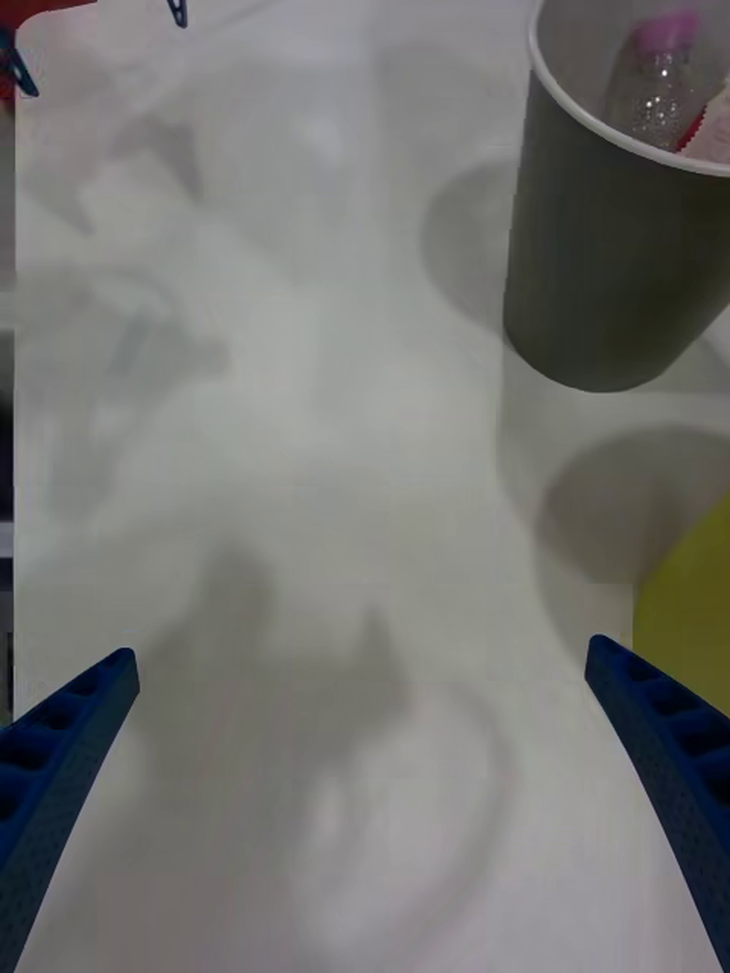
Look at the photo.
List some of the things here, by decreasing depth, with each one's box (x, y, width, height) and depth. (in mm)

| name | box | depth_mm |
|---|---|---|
| clear plastic bottle | [604, 11, 115, 141] | 384 |
| gray trash bin | [505, 0, 225, 392] | 337 |
| yellow object | [633, 494, 97, 222] | 336 |

